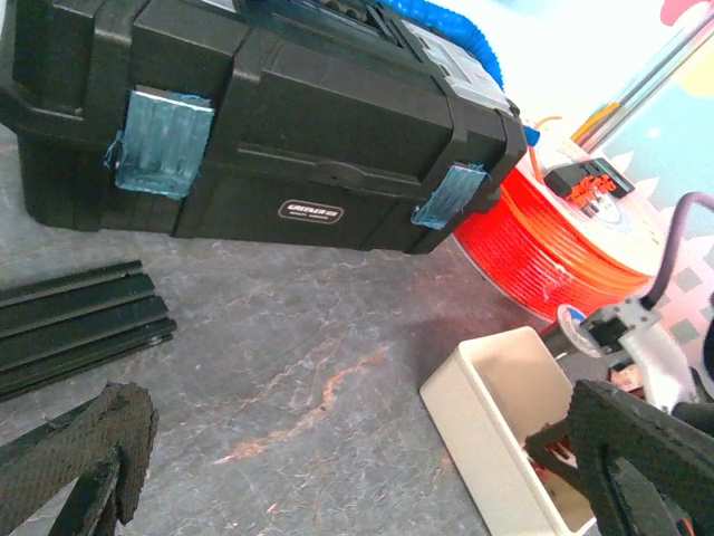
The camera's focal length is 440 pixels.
In three-dimensional space, how far apart are the surface at [164, 131] and the surface at [444, 294]?
Answer:
Around 33.4 cm.
In three-dimensional space, how far apart are the surface at [424, 377] and the surface at [558, 172]?
Answer:
Around 30.7 cm.
In three-dimensional space, how far apart are the surface at [423, 142] and the surface at [134, 449]?
Answer:
Around 31.5 cm.
what depth is the surface at [134, 449] at
Answer:
Around 8.9 cm.
